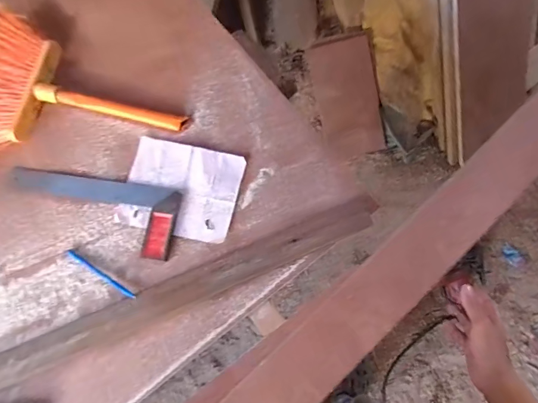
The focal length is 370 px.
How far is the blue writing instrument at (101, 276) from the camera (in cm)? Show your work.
Edges: (67, 250), (134, 297)
Real size: about 13.3 cm
Apparent size = sqrt((134 - 67)^2 + (297 - 250)^2) = 82 px
Distance = focal length * real size / apparent size = 370 * 13.3 / 82 = 60.0 cm
